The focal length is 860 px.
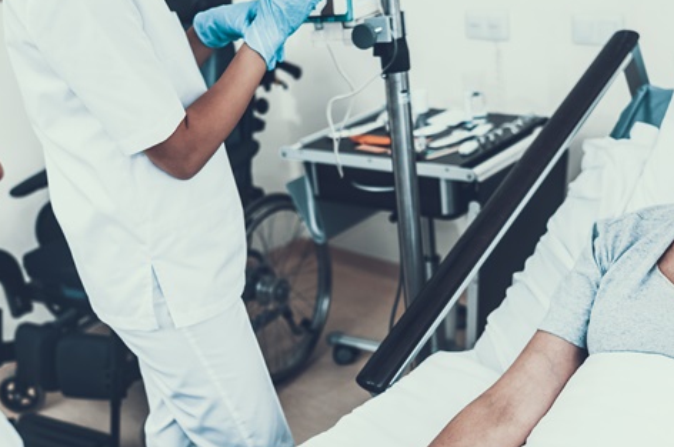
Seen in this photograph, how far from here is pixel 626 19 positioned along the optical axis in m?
2.32

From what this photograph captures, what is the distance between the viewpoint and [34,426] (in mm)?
2480

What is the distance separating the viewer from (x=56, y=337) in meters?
2.42

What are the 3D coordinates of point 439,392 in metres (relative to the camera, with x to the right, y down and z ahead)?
(0.18, 0.30, 1.52)

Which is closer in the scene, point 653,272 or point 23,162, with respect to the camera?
point 653,272

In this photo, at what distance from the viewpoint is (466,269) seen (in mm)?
1482

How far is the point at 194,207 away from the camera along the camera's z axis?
5.11 feet

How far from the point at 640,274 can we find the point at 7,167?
2188mm

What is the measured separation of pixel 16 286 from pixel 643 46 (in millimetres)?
1852

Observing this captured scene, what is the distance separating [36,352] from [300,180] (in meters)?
0.91

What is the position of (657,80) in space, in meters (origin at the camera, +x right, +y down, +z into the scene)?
(0.86, -0.38, 2.31)

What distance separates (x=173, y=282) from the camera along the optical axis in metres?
1.54

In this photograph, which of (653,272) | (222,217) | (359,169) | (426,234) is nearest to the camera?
(653,272)

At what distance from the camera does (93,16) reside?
1337mm

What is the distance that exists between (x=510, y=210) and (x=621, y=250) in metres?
0.28

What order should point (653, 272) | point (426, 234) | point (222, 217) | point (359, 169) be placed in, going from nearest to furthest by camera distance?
point (653, 272), point (222, 217), point (359, 169), point (426, 234)

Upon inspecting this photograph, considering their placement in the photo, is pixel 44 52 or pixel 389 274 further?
pixel 389 274

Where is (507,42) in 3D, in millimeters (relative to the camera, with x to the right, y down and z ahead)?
(513, -542, 2611)

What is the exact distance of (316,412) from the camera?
8.19 ft

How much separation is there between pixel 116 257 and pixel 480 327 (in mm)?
1265

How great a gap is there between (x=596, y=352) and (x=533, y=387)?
11 centimetres

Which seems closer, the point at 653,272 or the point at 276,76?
the point at 653,272

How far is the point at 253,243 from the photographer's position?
115 inches
